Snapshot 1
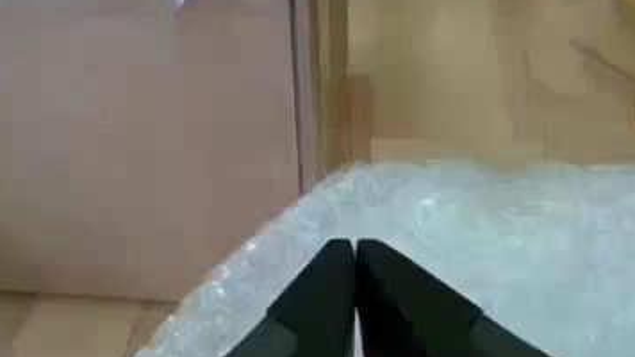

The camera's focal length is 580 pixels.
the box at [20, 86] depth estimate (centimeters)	19
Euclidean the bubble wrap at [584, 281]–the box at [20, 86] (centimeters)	21
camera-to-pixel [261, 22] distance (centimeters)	18
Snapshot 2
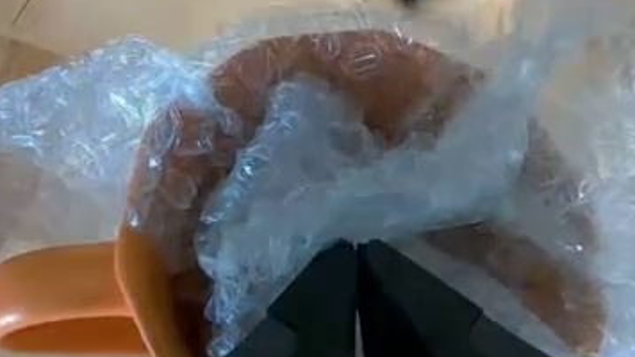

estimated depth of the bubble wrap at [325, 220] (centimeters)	10
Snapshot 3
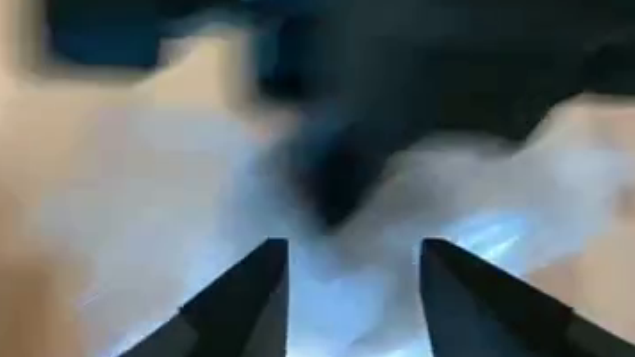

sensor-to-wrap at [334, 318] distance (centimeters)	30
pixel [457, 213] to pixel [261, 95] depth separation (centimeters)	16
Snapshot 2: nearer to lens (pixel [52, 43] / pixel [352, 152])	pixel [352, 152]
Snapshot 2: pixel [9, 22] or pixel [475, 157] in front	pixel [475, 157]
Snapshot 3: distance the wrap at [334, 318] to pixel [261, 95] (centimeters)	16
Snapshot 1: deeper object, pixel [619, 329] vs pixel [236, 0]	pixel [619, 329]
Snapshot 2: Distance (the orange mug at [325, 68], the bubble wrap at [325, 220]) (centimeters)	3
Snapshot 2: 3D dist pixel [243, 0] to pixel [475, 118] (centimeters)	16
